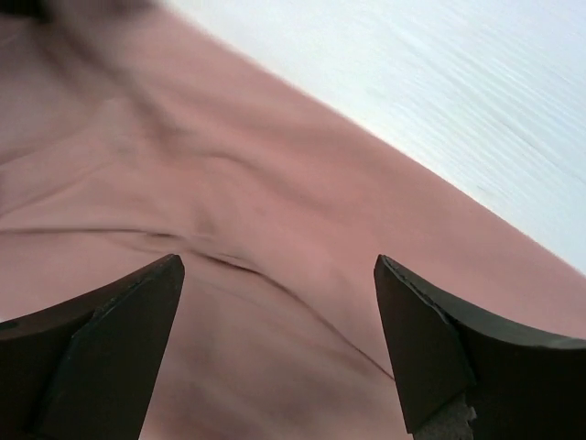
I want to know how far pixel (92, 99) is from the camera. (Unit: mm) A rough figure will do.
It's 227 millimetres away.
From where the camera is, is pixel (100, 73) the more distant one compared to pixel (400, 427)?
yes
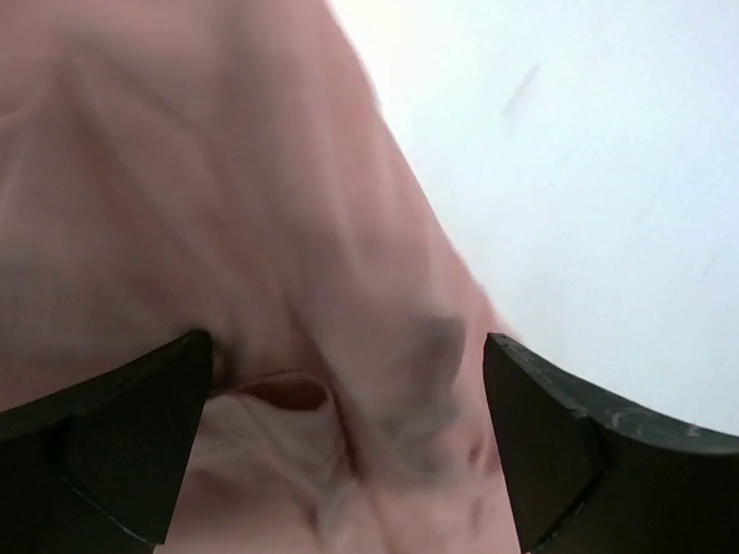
I want to know how far pixel (36, 218) is from the camera. (Unit: mm) A rough figure will do.
It's 119 millimetres away.
From where the camera is, is pixel (483, 141) the more distant one compared to pixel (626, 451)?
yes
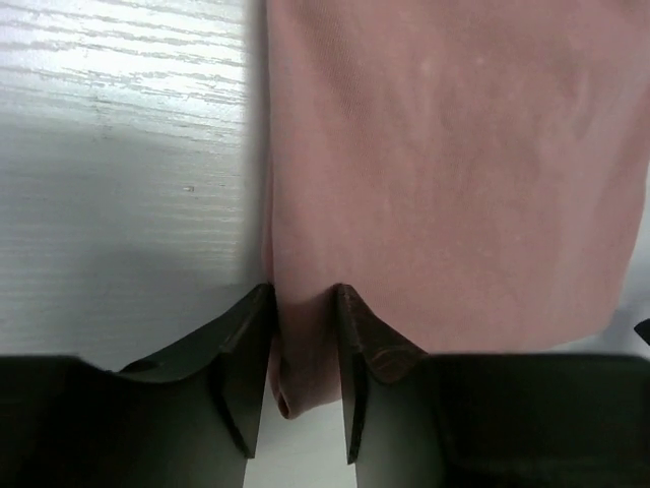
I want to know how far pixel (325, 464) is from the camera. (Unit: mm) A rough figure will do.
It's 188 millimetres away.
From where the camera is, is pixel (265, 175) the more distant one compared to pixel (239, 339)?
yes
